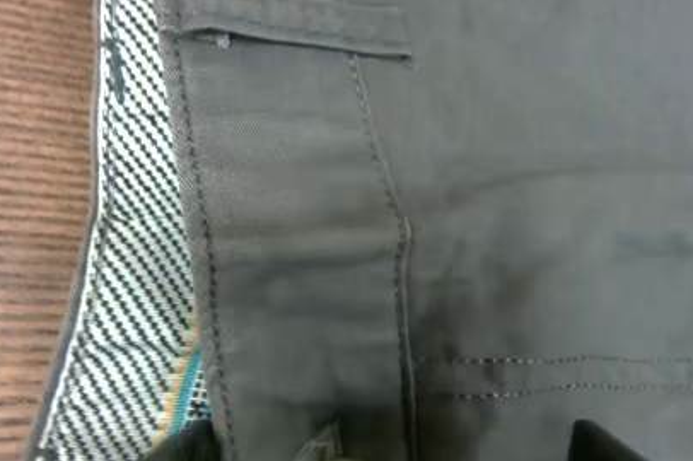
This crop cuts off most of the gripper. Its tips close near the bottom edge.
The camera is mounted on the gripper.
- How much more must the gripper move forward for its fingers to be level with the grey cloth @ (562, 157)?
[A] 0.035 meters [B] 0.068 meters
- [B] 0.068 meters
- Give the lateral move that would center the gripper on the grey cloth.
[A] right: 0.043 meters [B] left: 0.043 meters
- [A] right: 0.043 meters
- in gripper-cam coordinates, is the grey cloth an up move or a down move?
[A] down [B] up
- [B] up
